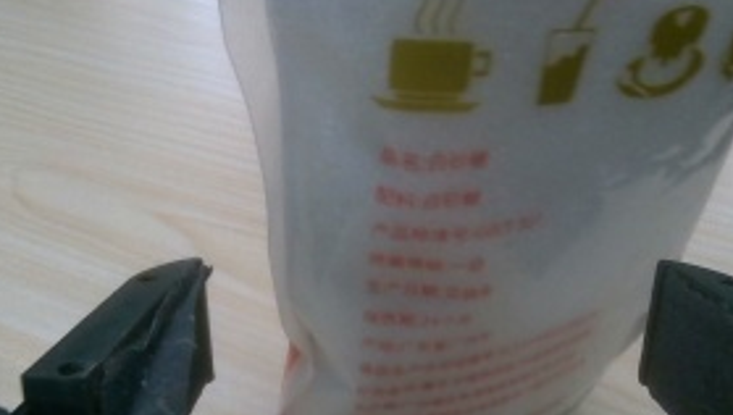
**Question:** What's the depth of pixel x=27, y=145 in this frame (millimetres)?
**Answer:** I'd estimate 270 mm.

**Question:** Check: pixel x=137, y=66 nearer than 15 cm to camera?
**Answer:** no

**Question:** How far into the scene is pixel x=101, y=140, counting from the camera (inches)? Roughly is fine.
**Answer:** Roughly 11 in from the viewpoint.

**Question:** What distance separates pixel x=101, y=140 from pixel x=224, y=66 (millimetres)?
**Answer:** I'd say 100 mm.

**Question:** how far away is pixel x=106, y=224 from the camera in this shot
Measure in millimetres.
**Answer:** Roughly 229 mm from the viewpoint.

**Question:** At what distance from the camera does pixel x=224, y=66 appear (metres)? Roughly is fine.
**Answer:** The depth is 0.35 m.

